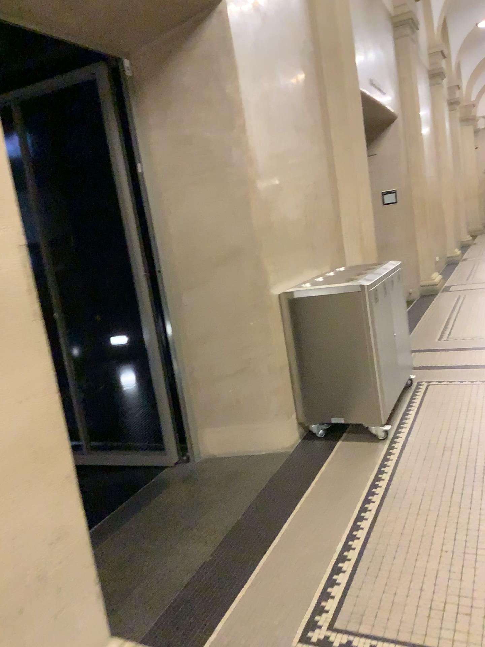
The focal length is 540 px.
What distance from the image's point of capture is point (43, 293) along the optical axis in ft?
11.8

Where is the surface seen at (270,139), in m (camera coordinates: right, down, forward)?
(0.19, -1.19, 3.61)

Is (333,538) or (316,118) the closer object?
(333,538)

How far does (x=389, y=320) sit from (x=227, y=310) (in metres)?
1.34

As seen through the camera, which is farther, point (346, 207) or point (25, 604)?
point (346, 207)

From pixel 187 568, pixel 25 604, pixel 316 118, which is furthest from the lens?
pixel 316 118

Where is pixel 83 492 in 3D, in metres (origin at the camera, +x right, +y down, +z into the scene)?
(-0.94, 1.05, 3.20)

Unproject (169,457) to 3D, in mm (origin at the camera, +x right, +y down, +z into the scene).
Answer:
(-472, 924, 3527)

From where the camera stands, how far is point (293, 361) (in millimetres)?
3461

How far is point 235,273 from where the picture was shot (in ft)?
10.8

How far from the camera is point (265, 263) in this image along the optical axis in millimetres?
3424

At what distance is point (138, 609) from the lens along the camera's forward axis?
2.16 metres

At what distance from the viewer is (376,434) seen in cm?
346

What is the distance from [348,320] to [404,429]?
0.84 metres

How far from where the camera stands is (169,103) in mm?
3184

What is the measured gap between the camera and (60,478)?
152cm

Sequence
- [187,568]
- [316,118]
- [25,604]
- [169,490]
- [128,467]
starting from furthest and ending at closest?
1. [316,118]
2. [128,467]
3. [169,490]
4. [187,568]
5. [25,604]

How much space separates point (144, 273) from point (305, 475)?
5.07 feet

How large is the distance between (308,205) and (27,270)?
297 cm

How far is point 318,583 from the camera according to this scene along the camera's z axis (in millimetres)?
2143

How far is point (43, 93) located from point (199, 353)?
1.87m

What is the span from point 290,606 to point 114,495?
1482 mm

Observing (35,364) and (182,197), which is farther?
(182,197)
